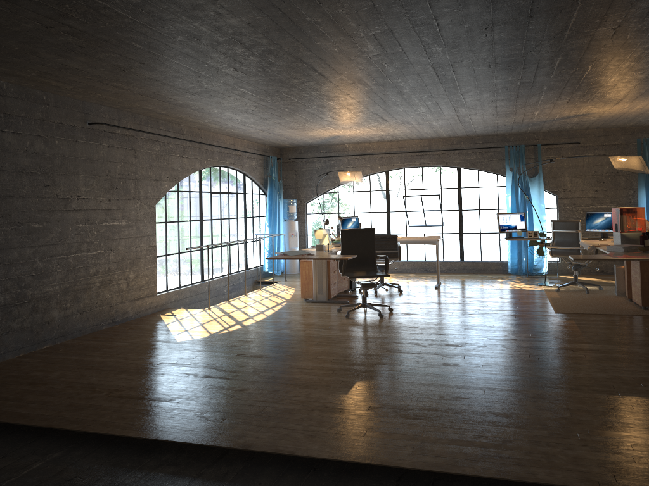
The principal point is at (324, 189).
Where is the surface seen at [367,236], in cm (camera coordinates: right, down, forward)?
(54, 60, 697)

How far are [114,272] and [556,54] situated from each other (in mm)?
5148

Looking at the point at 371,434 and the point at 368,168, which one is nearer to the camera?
the point at 371,434

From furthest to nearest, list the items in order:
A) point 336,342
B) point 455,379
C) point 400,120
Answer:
point 400,120 → point 336,342 → point 455,379

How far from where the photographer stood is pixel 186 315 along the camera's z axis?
6.91 meters

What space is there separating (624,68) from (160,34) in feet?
13.7

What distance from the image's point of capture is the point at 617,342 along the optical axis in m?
5.04

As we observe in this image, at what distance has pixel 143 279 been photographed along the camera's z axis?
274 inches

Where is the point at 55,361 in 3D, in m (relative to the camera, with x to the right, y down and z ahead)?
(-2.36, 1.52, 4.91)

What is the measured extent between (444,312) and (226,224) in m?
29.2

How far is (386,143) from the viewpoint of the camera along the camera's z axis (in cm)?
1077

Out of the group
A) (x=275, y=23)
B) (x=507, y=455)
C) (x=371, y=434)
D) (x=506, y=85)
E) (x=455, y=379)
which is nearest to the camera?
(x=507, y=455)

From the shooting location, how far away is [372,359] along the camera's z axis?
4.69 m

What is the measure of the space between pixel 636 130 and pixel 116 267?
8494 mm

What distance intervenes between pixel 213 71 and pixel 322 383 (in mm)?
2770

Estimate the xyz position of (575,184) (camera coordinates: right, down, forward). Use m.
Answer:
(4.37, -0.07, 9.76)

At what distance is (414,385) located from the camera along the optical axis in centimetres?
399

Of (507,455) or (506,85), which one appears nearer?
(507,455)

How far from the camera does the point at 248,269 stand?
32.7 feet

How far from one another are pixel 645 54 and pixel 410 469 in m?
3.92

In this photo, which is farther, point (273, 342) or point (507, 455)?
point (273, 342)

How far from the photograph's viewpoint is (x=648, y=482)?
2.54 m

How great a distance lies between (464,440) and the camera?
3.04m
